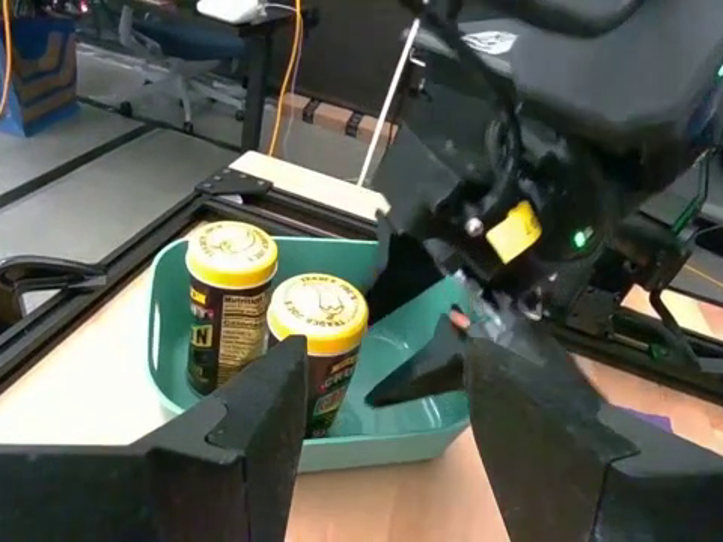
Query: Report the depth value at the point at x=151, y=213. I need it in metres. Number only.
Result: 1.923
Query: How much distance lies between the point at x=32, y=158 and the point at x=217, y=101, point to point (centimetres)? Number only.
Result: 117.7
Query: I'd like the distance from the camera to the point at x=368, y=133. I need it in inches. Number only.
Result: 119.6
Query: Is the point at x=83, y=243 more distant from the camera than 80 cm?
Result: yes
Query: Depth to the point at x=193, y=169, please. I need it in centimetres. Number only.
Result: 228.4
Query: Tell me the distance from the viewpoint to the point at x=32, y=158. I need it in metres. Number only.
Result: 2.044
